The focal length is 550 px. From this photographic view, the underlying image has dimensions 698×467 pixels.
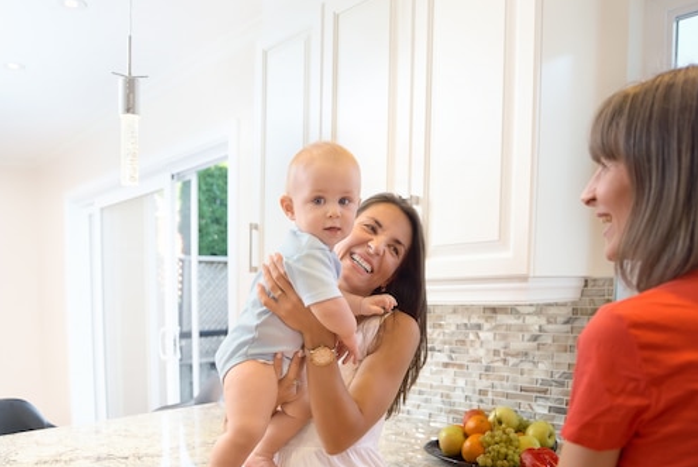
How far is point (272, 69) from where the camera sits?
212 centimetres

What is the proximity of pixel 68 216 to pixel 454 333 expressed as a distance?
13.9 feet

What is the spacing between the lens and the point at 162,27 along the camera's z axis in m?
2.77

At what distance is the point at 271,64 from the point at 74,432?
1.47m

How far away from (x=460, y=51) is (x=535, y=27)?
21cm

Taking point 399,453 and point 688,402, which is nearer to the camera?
point 688,402

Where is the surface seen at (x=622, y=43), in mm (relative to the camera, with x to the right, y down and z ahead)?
(754, -524, 1512)

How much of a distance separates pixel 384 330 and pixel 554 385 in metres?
0.72

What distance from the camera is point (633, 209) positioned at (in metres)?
0.69

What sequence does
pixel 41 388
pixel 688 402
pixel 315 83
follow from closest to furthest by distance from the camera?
pixel 688 402 → pixel 315 83 → pixel 41 388

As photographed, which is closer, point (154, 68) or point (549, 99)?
point (549, 99)

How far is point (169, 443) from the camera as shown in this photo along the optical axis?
1.73 m

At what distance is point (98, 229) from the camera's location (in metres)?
4.71

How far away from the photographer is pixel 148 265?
410 cm

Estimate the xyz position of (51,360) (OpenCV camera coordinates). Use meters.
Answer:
(-2.85, 1.22, 5.35)

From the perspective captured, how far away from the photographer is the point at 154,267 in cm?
402

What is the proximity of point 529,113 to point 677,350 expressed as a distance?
841 millimetres

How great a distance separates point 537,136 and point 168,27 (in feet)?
6.97

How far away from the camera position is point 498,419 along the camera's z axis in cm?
148

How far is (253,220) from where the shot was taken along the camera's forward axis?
224cm

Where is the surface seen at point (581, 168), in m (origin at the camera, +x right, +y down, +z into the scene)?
(0.61, -0.17, 1.44)

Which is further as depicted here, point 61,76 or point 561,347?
point 61,76

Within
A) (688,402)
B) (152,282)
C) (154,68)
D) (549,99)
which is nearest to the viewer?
(688,402)
